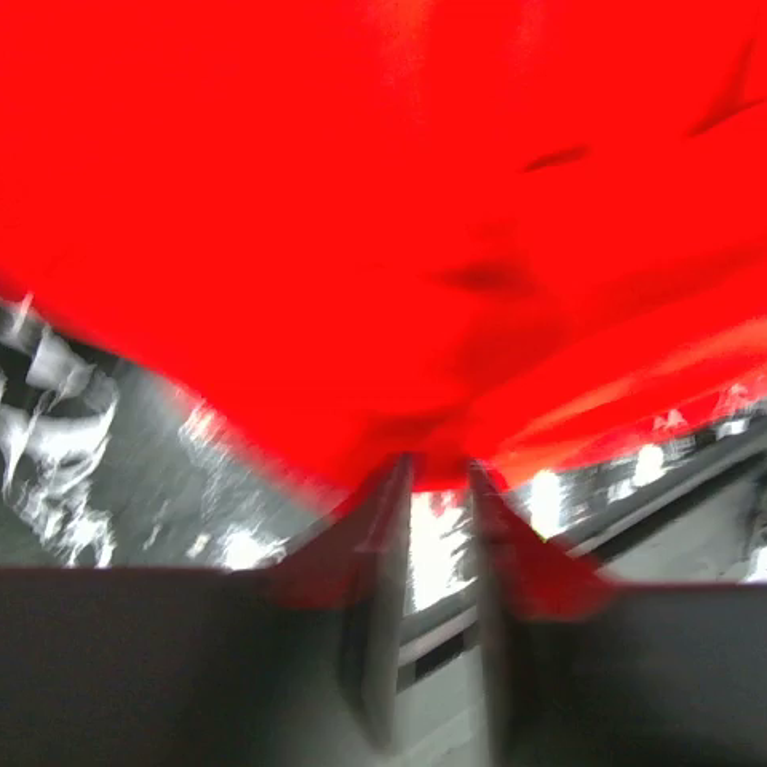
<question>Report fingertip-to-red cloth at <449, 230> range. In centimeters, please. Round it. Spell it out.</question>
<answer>Eight centimetres.</answer>
